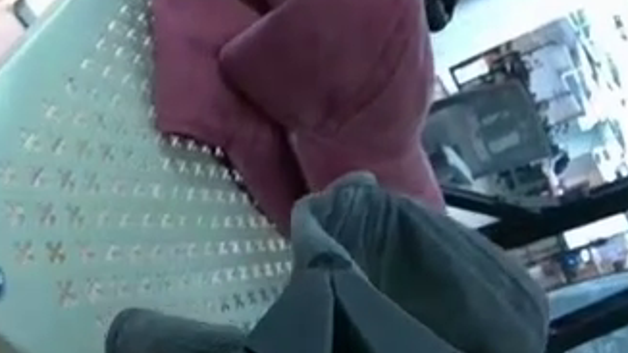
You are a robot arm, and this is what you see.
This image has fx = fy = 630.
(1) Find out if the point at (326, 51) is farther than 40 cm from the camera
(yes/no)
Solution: No.
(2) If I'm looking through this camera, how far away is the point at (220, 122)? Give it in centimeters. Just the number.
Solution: 25.3
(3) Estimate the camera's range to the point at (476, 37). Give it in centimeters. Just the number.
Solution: 496.7
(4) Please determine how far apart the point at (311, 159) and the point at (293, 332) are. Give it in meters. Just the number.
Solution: 0.199
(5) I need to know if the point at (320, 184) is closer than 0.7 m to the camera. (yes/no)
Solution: Yes.
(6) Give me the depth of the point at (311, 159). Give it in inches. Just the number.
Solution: 10.8
